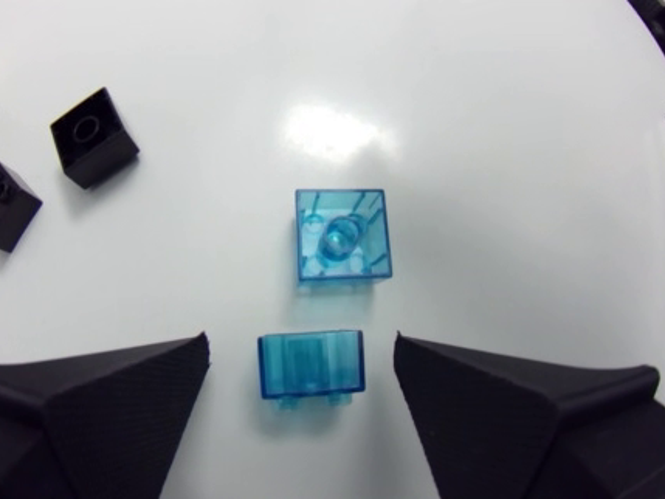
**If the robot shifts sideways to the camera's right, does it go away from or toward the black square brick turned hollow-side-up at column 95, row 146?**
away from

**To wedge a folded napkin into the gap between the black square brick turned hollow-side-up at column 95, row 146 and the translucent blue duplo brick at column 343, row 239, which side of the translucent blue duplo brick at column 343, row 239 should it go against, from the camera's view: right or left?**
left

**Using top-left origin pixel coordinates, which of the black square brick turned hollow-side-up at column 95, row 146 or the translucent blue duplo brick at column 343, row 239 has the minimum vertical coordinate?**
the black square brick turned hollow-side-up

